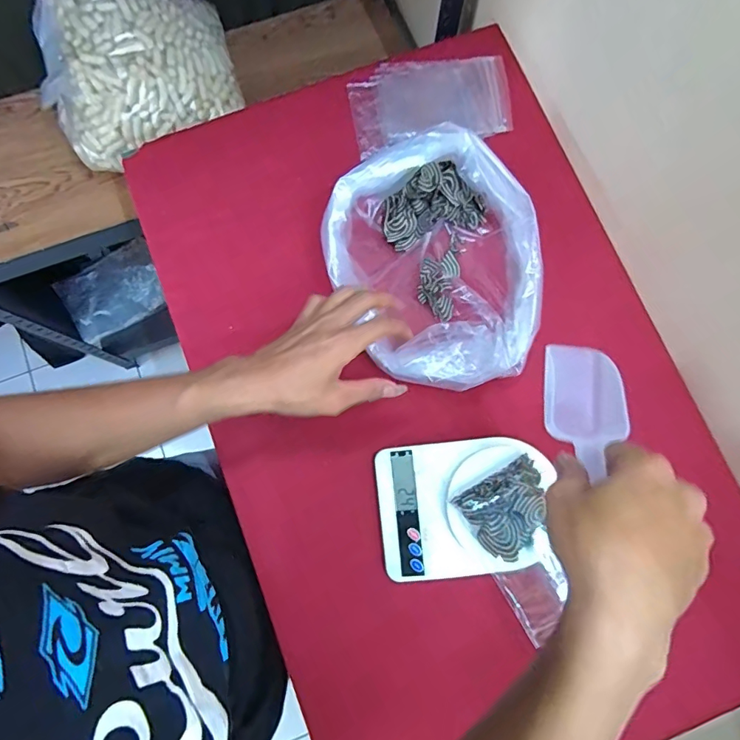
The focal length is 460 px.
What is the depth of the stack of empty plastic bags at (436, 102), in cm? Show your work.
Edges: (352, 115), (508, 87)
Physical size ≈ 19.3 cm
Apparent size = √((508 − 352)² + (115 − 87)²) = 158 px
Depth = focal length × physical size / apparent size = 460 × 19.3 / 158 = 56.2 cm
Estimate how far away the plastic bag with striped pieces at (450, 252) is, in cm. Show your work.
Edges: (443, 124), (443, 389)
Physical size ≈ 27.7 cm
Apparent size = 389 − 124 = 265 px
Depth = focal length × physical size / apparent size = 460 × 27.7 / 265 = 48.1 cm
